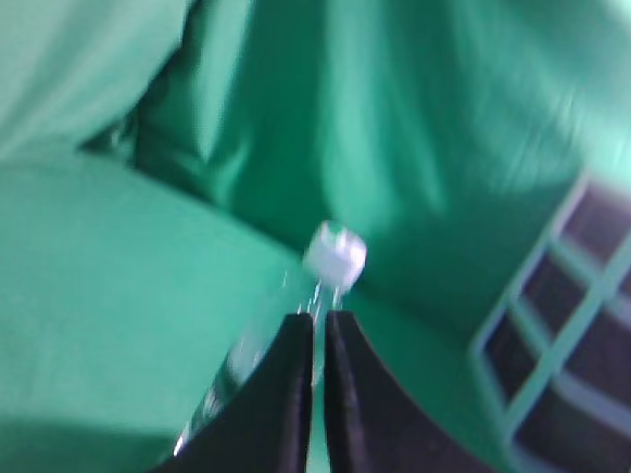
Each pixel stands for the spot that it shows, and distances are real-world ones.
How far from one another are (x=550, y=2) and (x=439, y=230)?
0.322 m

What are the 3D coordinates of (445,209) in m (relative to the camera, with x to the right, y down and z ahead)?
(0.185, -0.038, 0.758)

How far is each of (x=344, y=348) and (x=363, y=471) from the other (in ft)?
0.115

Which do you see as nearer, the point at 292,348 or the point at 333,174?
the point at 292,348

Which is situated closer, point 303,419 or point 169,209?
point 303,419

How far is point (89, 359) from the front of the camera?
15.86 inches

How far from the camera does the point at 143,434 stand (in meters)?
0.369

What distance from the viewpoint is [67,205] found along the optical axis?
1.923 ft

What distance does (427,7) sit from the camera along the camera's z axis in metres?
0.664

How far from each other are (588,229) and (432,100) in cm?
25.0

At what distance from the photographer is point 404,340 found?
27.97 inches

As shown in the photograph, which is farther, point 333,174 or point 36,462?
point 333,174

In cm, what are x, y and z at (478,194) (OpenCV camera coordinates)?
(22.7, -5.9, 74.5)

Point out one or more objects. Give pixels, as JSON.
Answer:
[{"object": "water bottle", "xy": [336, 254]}]

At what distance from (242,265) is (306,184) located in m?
0.159

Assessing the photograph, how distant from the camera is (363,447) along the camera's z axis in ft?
0.233

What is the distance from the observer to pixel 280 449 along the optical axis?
2.76 inches

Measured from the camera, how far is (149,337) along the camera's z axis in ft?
1.503
